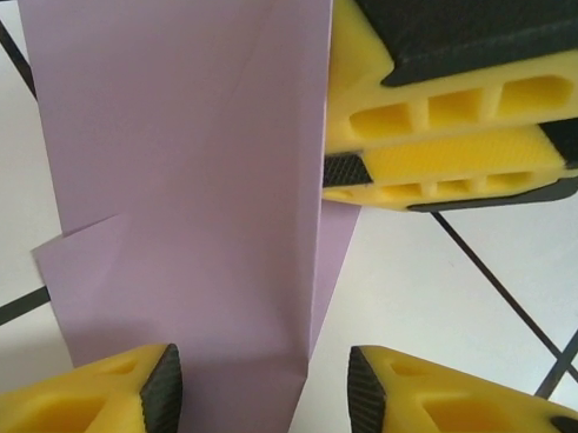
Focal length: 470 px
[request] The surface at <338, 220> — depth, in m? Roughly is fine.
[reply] 0.15
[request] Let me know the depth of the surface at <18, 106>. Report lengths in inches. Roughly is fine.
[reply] 5
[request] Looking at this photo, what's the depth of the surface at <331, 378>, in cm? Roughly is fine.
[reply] 12
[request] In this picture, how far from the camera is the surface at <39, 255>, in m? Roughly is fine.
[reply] 0.11
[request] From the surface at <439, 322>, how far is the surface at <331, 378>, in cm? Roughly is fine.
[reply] 4
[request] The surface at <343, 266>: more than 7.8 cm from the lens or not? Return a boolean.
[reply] true
